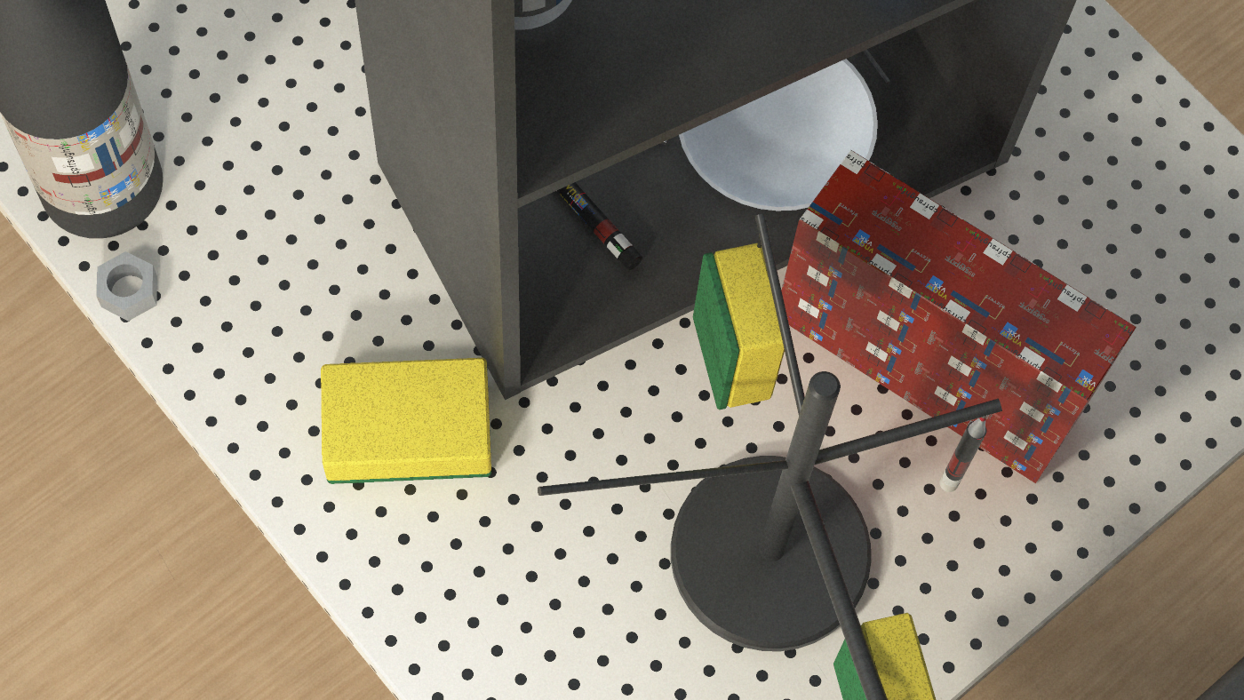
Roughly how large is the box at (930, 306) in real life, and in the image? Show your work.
True size ≈ 21.6 cm
Edge pixels: (798, 222), (1086, 405)
Size in pixels = √((1086 − 798)² + (405 − 222)²) = 341 px
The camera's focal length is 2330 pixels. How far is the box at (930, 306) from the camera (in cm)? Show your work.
Depth = focal length × true size ÷ size in pixels = 2330 × 21.6 ÷ 341 = 147.6 cm
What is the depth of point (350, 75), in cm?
170.4
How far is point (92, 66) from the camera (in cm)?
145.0
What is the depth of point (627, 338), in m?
1.63
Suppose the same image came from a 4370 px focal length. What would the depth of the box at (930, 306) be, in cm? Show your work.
Depth = focal length × true size ÷ size in pixels = 4370 × 21.6 ÷ 341 = 276.8 cm
